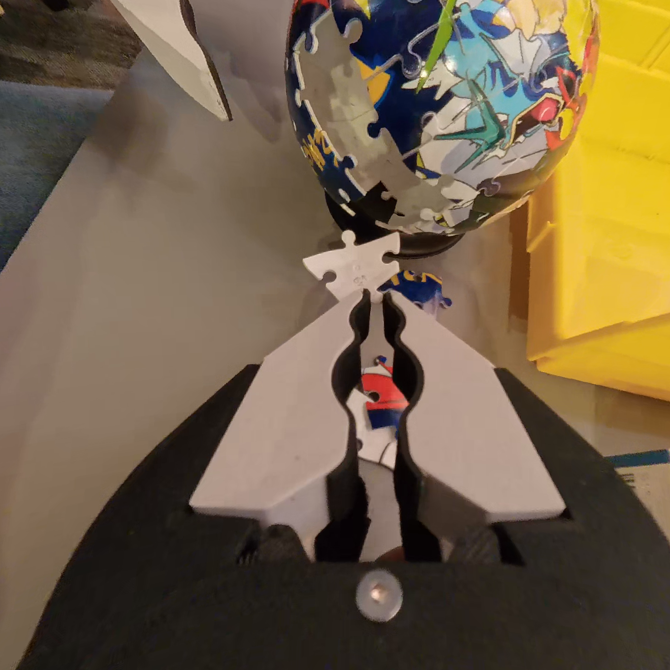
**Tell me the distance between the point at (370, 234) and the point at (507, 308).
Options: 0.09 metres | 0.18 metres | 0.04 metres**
0.09 metres

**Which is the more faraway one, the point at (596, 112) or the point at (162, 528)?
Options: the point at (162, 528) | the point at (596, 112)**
the point at (596, 112)

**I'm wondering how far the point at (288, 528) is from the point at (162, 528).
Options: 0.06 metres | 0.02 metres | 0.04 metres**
0.02 metres

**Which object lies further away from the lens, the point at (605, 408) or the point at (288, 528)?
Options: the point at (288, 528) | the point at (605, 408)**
the point at (605, 408)

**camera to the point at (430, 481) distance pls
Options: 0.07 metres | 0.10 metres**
0.07 metres

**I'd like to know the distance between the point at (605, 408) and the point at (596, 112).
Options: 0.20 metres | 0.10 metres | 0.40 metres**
0.20 metres

